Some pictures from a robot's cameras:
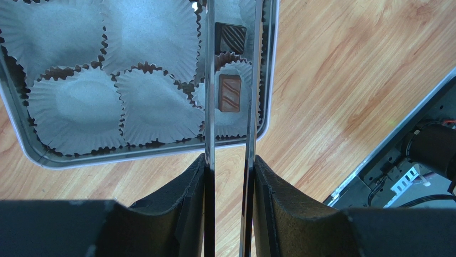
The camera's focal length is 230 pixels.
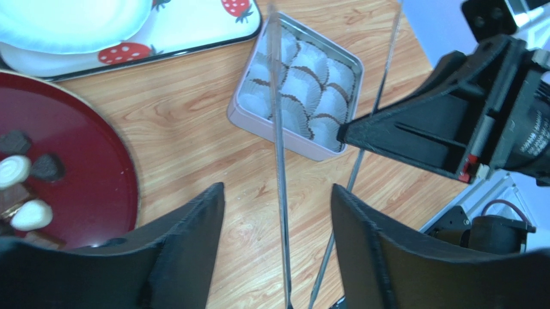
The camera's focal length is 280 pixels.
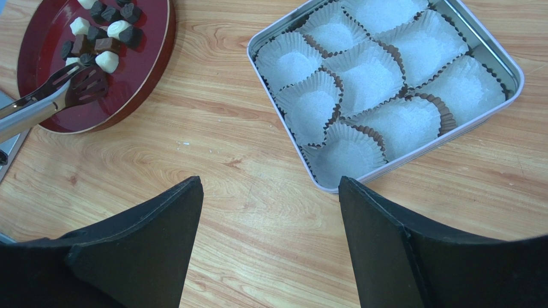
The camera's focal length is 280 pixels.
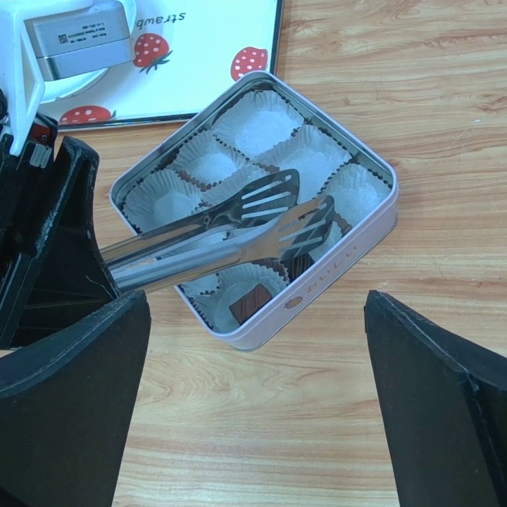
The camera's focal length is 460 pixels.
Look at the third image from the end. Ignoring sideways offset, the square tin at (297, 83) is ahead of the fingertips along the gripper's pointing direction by 0.301 metres.
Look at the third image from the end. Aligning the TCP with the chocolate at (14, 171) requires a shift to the left.
